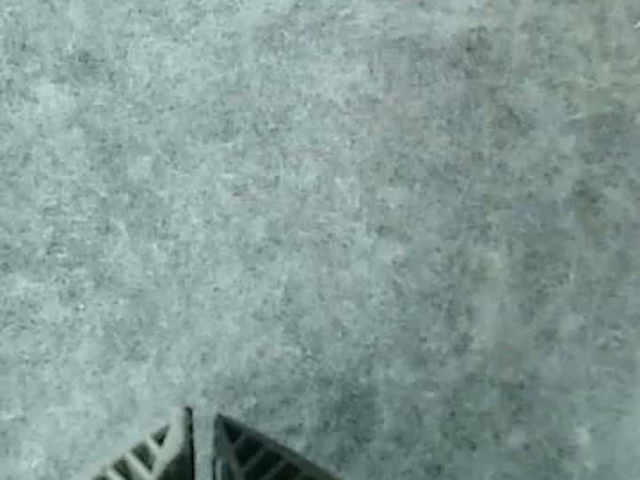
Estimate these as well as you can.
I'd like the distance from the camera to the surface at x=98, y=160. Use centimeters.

17.1 cm

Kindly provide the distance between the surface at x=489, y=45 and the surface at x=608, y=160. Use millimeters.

37 mm

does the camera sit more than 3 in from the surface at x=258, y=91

yes

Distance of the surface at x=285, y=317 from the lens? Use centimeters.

16.2 cm

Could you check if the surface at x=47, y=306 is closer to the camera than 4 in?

no

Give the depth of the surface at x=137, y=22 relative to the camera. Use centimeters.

18.2 cm

